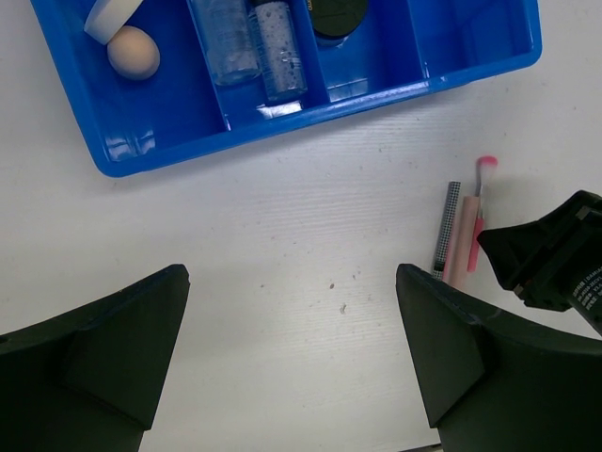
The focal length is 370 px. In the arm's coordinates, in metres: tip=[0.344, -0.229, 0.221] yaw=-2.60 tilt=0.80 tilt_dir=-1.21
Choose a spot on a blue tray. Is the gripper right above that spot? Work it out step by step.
Blue tray: at (412, 47)
Where the gripper would land: (258, 225)
Offset right in the picture ≈ 0.124 m
Offset up in the picture ≈ 0.150 m
Picture right, in the arm's axes = (cos(yaw), sin(yaw)) = (cos(-2.60), sin(-2.60)) = (-0.857, -0.516)
Picture up, in the arm's axes = (-sin(yaw), cos(yaw)) = (0.516, -0.857)
Move = offset right × picture right + offset up × picture up = 0.124 × (-0.857, -0.516) + 0.150 × (0.516, -0.857) = (-0.029, -0.193) m
Goal = tip + move = (0.344, -0.229) + (-0.029, -0.193) = (0.315, -0.422) m
Length of the move = √((-0.029)² + (-0.193)²) = 0.195 m
Lined up (within 0.02 m)? 0.195 ≥ 0.02, so no
